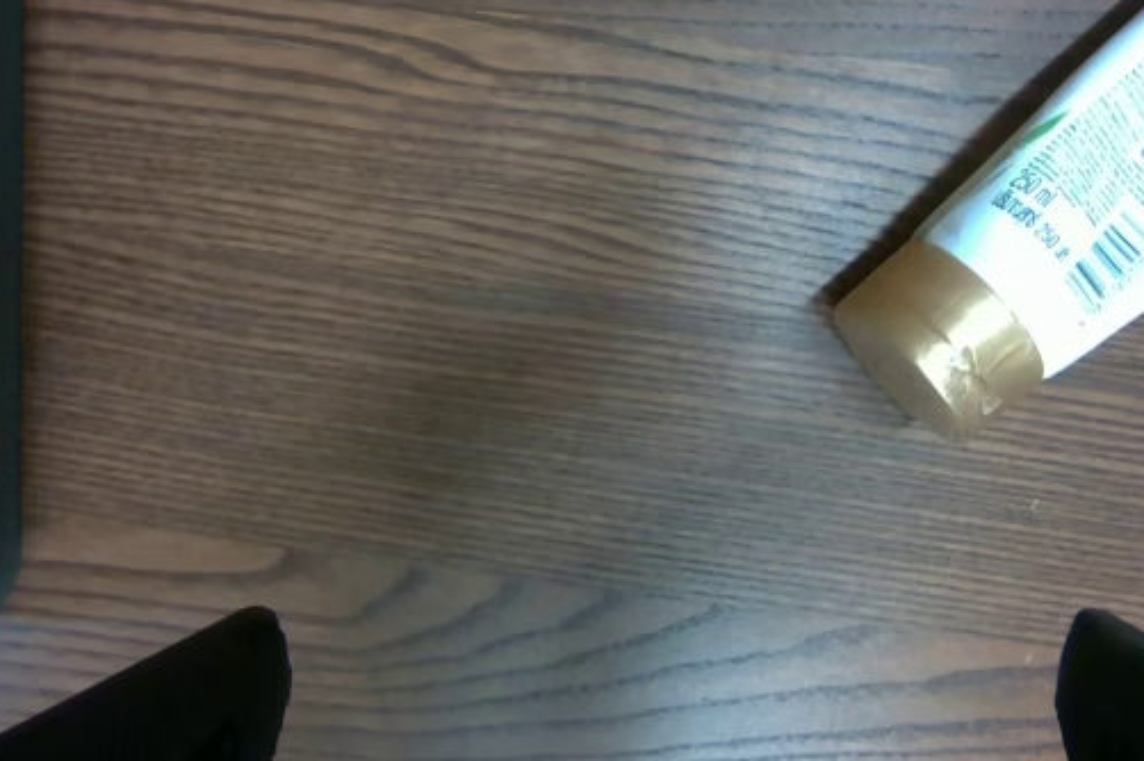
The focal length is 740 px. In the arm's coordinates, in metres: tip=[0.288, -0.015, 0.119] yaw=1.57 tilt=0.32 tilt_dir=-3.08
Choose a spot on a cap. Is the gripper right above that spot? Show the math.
Cap: pixel (935, 333)
Going straight down, the gripper lands at: (667, 443)
Error right in the image ≈ 0.062 m
Error up in the image ≈ 0.037 m
Image right, in the arm's axes = (cos(yaw), sin(yaw)) = (cos(1.57), sin(1.57)) = (0.001, 1.000)
Image up, in the arm's axes = (-sin(yaw), cos(yaw)) = (-1.000, 0.001)
Move = error right · image right + error up · image up = 0.062 · (0.001, 1.000) + 0.037 · (-1.000, 0.001) = (-0.037, 0.062) m
Target = tip + move = (0.288, -0.015) + (-0.037, 0.062) = (0.251, 0.047) m
Length of the move = √((-0.037)² + 0.062²) = 0.072 m
Lined up (within 0.02 m)? 0.072 ≥ 0.02, so no
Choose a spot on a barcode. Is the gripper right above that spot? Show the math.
Barcode: pixel (1101, 272)
Going straight down, the gripper lands at: (667, 443)
Error right in the image ≈ 0.100 m
Error up in the image ≈ 0.052 m
Image right, in the arm's axes = (cos(yaw), sin(yaw)) = (cos(1.57), sin(1.57)) = (0.001, 1.000)
Image up, in the arm's axes = (-sin(yaw), cos(yaw)) = (-1.000, 0.001)
Move = error right · image right + error up · image up = 0.100 · (0.001, 1.000) + 0.052 · (-1.000, 0.001) = (-0.052, 0.100) m
Target = tip + move = (0.288, -0.015) + (-0.052, 0.100) = (0.236, 0.085) m
Length of the move = √((-0.052)² + 0.100²) = 0.113 m
Lined up (within 0.02 m)? 0.113 ≥ 0.02, so no
